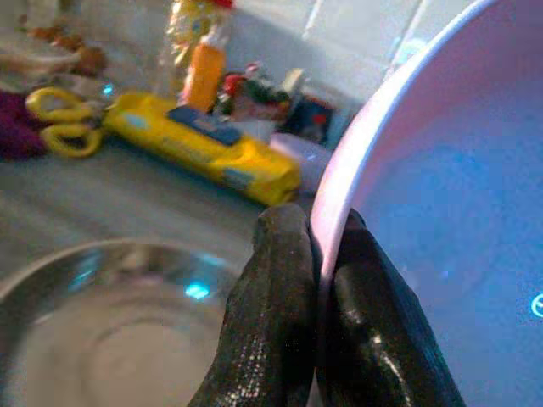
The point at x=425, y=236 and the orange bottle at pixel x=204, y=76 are 48 cm apart.
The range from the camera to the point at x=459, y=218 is 13 cm.
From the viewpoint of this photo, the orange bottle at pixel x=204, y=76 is 53 cm away.
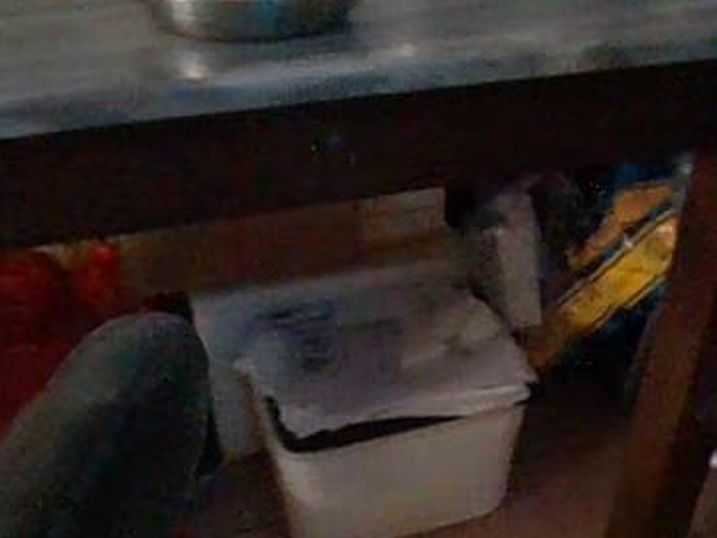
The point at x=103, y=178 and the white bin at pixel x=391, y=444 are 58 cm apart.
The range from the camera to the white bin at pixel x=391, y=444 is 93 cm.
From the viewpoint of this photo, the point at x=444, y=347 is 95 cm away.
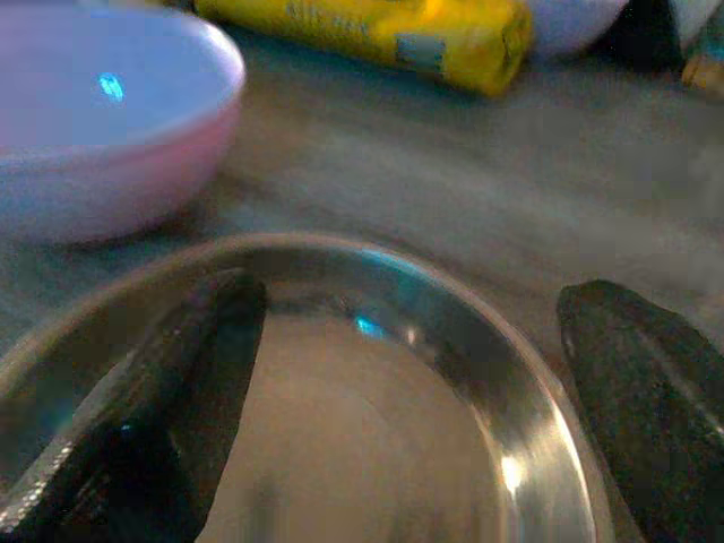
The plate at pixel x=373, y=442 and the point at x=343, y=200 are 12 cm apart.
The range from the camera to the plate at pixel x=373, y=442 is 14 cm.
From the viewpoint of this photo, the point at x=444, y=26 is 27 cm away.
